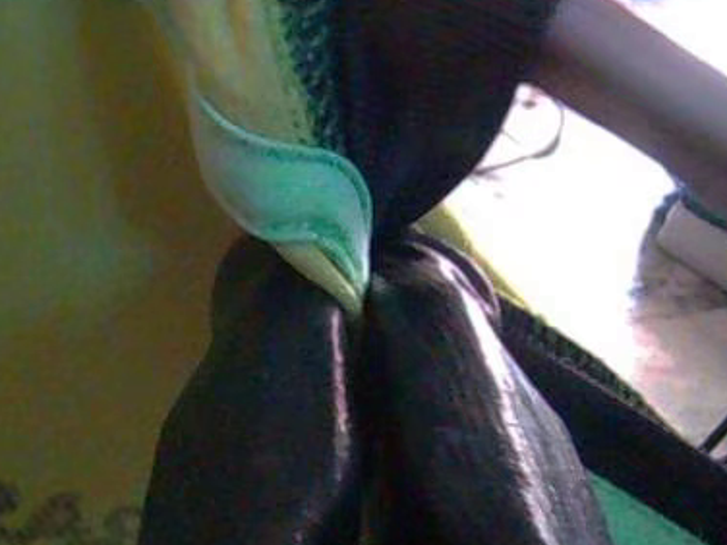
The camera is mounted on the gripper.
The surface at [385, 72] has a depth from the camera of 74 mm.
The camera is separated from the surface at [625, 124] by 78 mm.
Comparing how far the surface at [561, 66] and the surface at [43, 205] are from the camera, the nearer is the surface at [561, 66].
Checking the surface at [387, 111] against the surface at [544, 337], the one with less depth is the surface at [387, 111].
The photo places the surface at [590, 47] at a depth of 72 mm.
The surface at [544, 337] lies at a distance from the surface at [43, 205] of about 66 mm.
